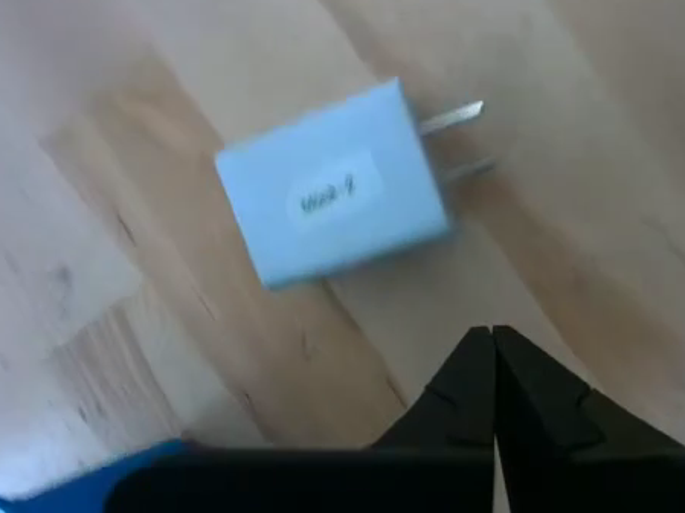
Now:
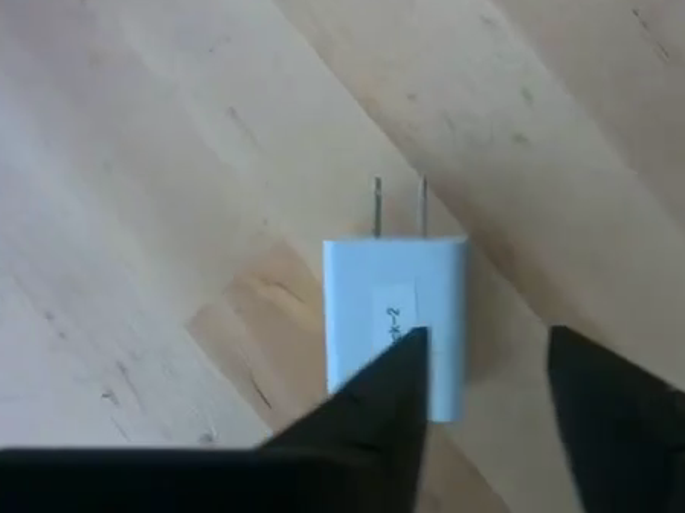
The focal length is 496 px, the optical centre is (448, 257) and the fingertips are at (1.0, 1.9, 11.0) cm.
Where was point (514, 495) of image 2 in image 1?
[396, 352]
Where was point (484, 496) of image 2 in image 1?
[363, 352]
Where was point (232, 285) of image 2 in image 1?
[96, 100]
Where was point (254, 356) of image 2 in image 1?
[116, 180]
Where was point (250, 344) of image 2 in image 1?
[114, 167]
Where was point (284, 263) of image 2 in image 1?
[154, 77]
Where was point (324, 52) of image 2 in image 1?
out of view
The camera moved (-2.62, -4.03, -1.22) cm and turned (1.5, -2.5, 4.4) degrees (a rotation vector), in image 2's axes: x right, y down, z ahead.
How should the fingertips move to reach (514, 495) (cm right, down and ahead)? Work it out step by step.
Match in image 1: (396, 352)
Lens distortion: small
Without the rotation = (396, 352) rotated by (-1.5, 2.5, -4.4) degrees = (425, 368)
Disparity in y = 368 - 495 = -127 px
Pixels from centre = 368 - 257 = 111 px
Depth = (focal length × move down - pixels from centre × move ahead) / disparity = (496 × (-4.03) - 111 × (-1.22)) / (-127) = (-1998.88 - (-135.42)) / (-127) = -1863.46 / (-127) = 14.7 cm
Right of the camera = (x - centre x) × depth / focal length = (514 - 448) × 14.7 / 496 = 2.0 cm
Down from the camera = (y - centre y) × depth / focal length = (495 - 257) × 14.7 / 496 = 7.1 cm
Offset = (right, down, depth) - fingertips = (2.0, 7.1, 14.7) - (1.0, 1.9, 11.0) = (1.0, 5.2, 3.7) cm
Between the fingers? no
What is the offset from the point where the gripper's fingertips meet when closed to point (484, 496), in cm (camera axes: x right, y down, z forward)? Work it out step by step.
Match in image 1: (363, 352)
Lens distortion: small
Without the rotation = (363, 352) rotated by (-1.5, 2.5, -4.4) degrees = (393, 370)
Disparity in y = 370 - 496 = -126 px
Pixels from centre = 370 - 257 = 113 px
Depth = (focal length × move down - pixels from centre × move ahead) / disparity = (496 × (-4.03) - 113 × (-1.22)) / (-126) = (-1998.88 - (-137.86)) / (-126) = -1861.02 / (-126) = 14.8 cm
Right of the camera = (x - centre x) × depth / focal length = (484 - 448) × 14.8 / 496 = 1.1 cm
Down from the camera = (y - centre y) × depth / focal length = (496 - 257) × 14.8 / 496 = 7.1 cm
Offset = (right, down, depth) - fingertips = (1.1, 7.1, 14.8) - (1.0, 1.9, 11.0) = (0.1, 5.2, 3.8) cm
Between the fingers? no
